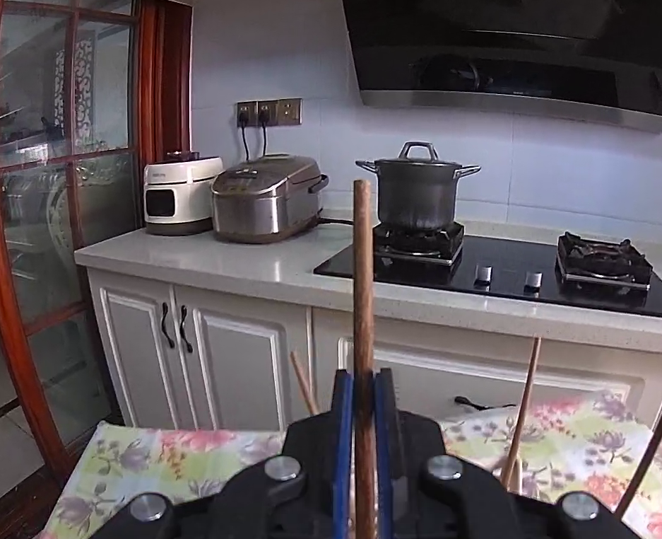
[request] Find the distance between point (105,7) and the camera. Use m. No need to be exact. Just the number.
[reply] 1.2
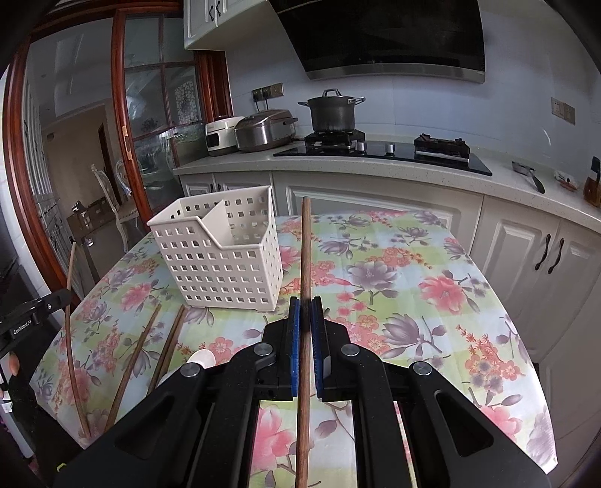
[request] Find the distance between point (360,311) and the camera. Use m. No need to be exact. Just the number.
[reply] 0.3
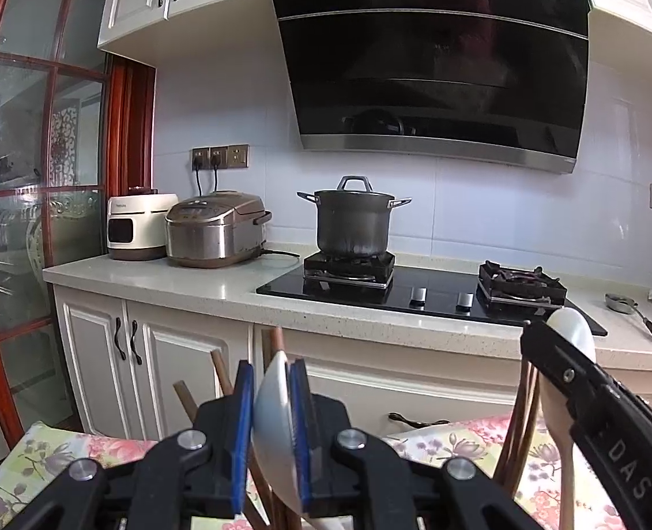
[request] Find the distance between point (74,346) and the camera. Use m. No need to be exact. Just the number.
[reply] 0.9
